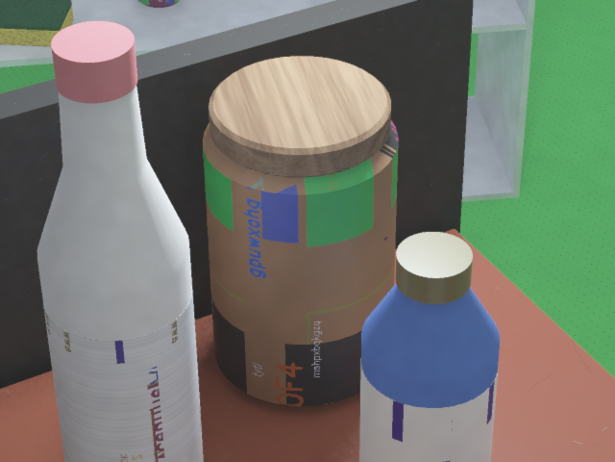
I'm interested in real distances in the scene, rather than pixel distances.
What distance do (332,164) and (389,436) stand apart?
0.117 meters

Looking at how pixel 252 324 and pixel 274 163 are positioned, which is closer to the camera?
pixel 274 163

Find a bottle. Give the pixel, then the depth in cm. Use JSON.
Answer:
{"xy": [429, 360], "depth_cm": 64.1}

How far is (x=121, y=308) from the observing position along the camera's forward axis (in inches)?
24.61

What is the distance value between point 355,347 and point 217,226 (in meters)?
0.087

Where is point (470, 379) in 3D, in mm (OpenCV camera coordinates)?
(65, 59, 646)

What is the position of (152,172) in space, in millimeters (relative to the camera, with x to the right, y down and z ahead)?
(-60, -22, 625)

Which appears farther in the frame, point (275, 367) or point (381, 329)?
point (275, 367)

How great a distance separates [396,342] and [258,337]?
0.115 m

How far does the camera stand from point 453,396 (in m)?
0.648

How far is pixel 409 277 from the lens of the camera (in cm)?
63.3

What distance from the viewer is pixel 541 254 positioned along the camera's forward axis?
201.1cm

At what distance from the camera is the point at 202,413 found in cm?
76.9

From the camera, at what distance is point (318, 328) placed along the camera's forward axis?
73.6cm

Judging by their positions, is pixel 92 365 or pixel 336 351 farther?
pixel 336 351

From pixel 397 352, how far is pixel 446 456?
0.176 ft

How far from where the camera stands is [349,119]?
701 mm

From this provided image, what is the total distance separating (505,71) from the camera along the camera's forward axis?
2.087 metres
